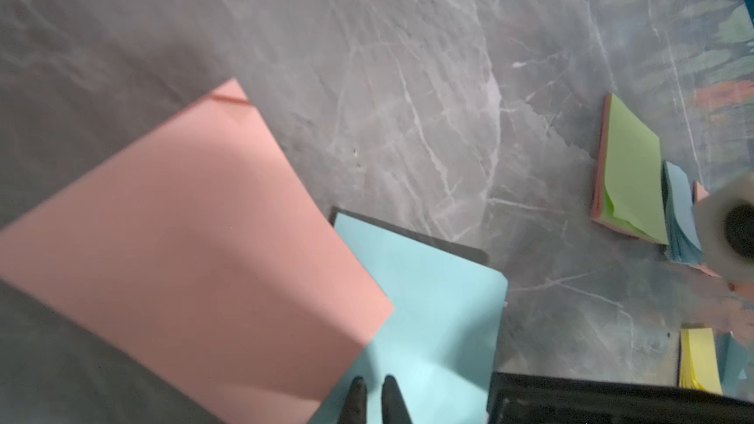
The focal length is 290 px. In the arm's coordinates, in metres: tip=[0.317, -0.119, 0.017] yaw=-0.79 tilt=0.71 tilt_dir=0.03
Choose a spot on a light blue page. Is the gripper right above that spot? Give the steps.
Light blue page: pixel (434, 344)
Spot straight below the gripper: (373, 386)
Error right in the picture ≈ 0.026 m
Error up in the picture ≈ 0.008 m
Picture right, in the arm's axes = (cos(yaw), sin(yaw)) = (cos(-0.79), sin(-0.79)) = (0.704, -0.710)
Picture up, in the arm's axes = (-sin(yaw), cos(yaw)) = (0.710, 0.704)
Move = error right × picture right + error up × picture up = 0.026 × (0.704, -0.710) + 0.008 × (0.710, 0.704) = (0.024, -0.013) m
Goal = tip + move = (0.317, -0.119) + (0.024, -0.013) = (0.341, -0.132) m
Length of the move = √(0.024² + (-0.013)²) = 0.027 m
Lined up (within 0.02 m)? 0.027 ≥ 0.02, so no
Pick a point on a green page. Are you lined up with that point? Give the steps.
Green page: pixel (633, 207)
Spot straight below the gripper: (373, 386)
Error right in the picture ≈ 0.181 m
Error up in the picture ≈ 0.063 m
Picture right, in the arm's axes = (cos(yaw), sin(yaw)) = (cos(-0.79), sin(-0.79)) = (0.704, -0.710)
Picture up, in the arm's axes = (-sin(yaw), cos(yaw)) = (0.710, 0.704)
Move = error right × picture right + error up × picture up = 0.181 × (0.704, -0.710) + 0.063 × (0.710, 0.704) = (0.172, -0.084) m
Goal = tip + move = (0.317, -0.119) + (0.172, -0.084) = (0.489, -0.203) m
Length of the move = √(0.172² + (-0.084)²) = 0.191 m
Lined up (within 0.02 m)? 0.191 ≥ 0.02, so no
